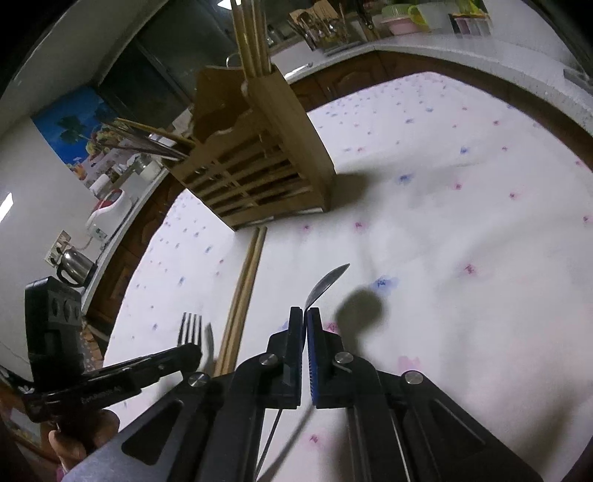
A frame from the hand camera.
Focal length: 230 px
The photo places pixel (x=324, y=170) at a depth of 21.3 cm.
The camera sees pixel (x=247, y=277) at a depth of 21.1 cm.
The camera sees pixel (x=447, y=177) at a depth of 15.5 cm.
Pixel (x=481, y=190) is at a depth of 13.0 cm.
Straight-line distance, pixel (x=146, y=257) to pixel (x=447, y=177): 57.0 cm.
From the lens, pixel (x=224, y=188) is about 22.3 cm away.
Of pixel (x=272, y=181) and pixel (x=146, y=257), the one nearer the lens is pixel (x=272, y=181).
